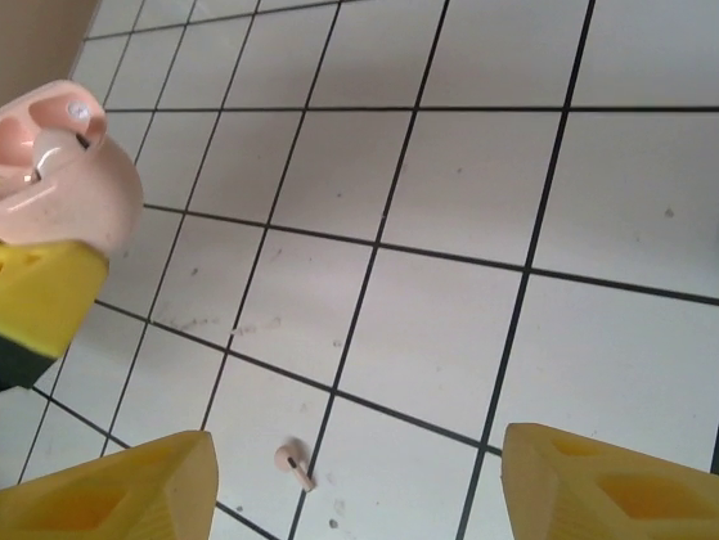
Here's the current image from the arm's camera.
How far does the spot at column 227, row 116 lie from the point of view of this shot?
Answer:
454 mm
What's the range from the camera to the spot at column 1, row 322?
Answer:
146 mm
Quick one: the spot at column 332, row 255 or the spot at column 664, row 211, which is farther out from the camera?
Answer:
The spot at column 332, row 255
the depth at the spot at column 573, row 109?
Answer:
300 mm
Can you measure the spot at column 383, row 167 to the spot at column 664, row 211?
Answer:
172 mm
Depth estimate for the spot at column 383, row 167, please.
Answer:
355 mm
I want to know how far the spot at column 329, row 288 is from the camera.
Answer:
350 mm
